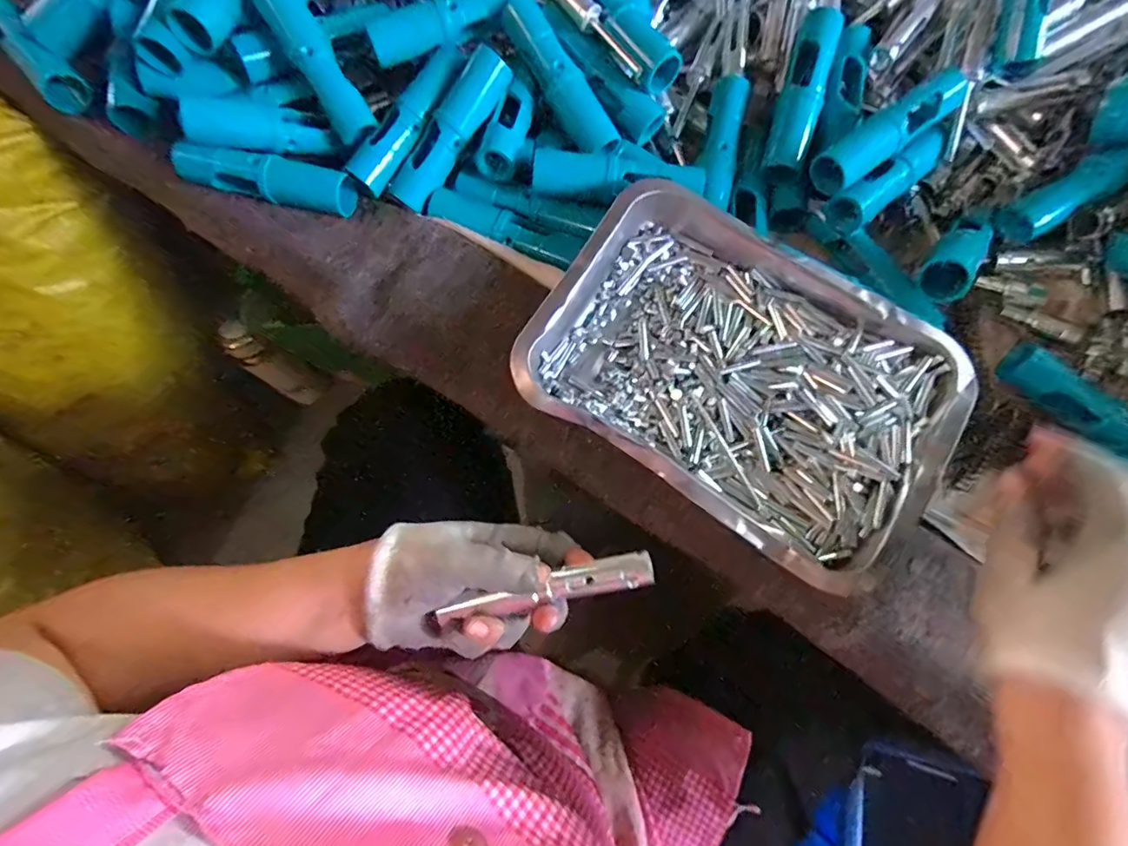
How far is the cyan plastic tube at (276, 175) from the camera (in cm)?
36.4
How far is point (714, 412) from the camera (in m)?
0.314
